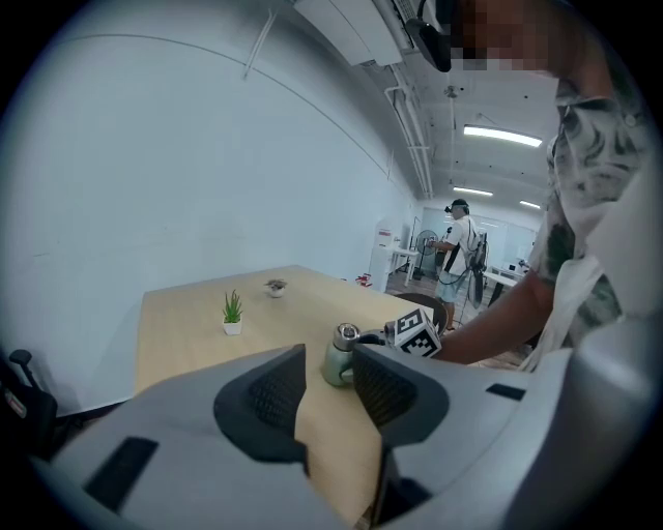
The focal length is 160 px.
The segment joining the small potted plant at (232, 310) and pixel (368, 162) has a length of 239 cm.
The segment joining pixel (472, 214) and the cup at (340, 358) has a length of 688 cm.
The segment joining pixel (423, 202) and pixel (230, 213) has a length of 641 cm.
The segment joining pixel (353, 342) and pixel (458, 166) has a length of 650 cm.
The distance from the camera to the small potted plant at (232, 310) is 40 cm.
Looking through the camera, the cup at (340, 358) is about 28 cm away.
